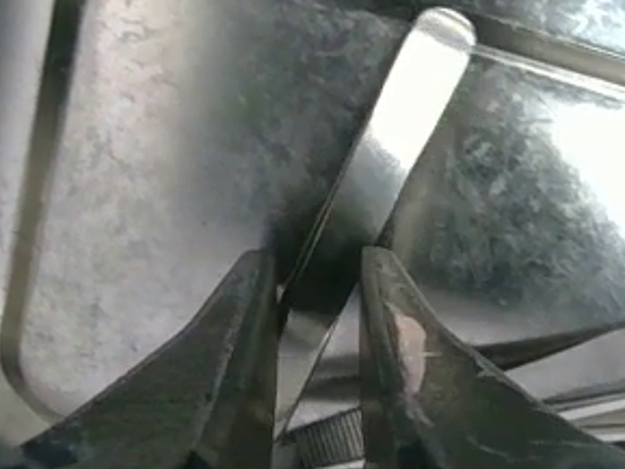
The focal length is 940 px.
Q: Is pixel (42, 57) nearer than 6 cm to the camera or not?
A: No
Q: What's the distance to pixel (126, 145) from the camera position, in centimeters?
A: The depth is 15.3 cm.
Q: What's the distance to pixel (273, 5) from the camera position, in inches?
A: It's roughly 5.5 in from the lens.
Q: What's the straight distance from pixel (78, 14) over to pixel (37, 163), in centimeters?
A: Straight line: 2.7 cm.
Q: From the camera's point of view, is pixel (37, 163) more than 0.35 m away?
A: No
